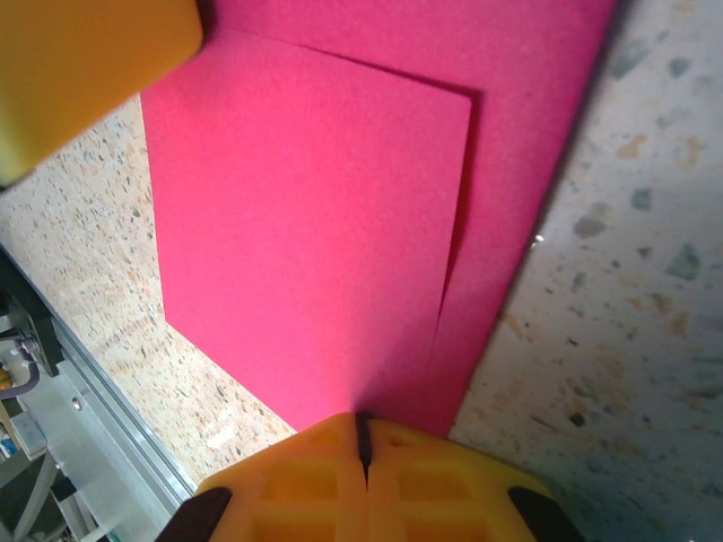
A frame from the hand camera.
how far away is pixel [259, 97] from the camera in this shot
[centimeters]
7.6 centimeters
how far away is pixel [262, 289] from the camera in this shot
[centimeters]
10.0 centimeters
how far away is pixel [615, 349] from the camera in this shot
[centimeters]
5.3 centimeters
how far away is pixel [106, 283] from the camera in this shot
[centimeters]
17.7 centimeters
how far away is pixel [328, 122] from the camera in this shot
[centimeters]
6.8 centimeters
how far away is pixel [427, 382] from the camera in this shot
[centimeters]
7.6 centimeters
